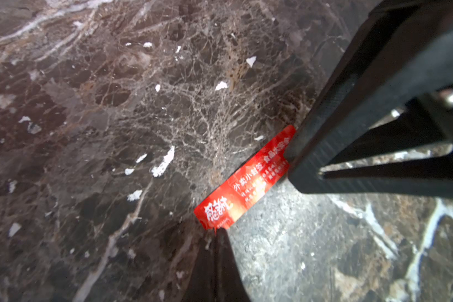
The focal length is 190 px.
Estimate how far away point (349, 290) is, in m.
0.11
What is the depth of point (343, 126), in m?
0.07
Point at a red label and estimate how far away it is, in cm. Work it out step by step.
Position in the image: (244, 180)
Opposite edges: (203, 226), (284, 152)
Size in the image = sqrt((284 - 203)^2 + (226 - 152)^2) = 110 px
Real size ≈ 6.4 cm
Distance = focal length * real size / size in the image = 190 * 6.4 / 110 = 11.1 cm
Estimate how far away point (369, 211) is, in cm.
11.7
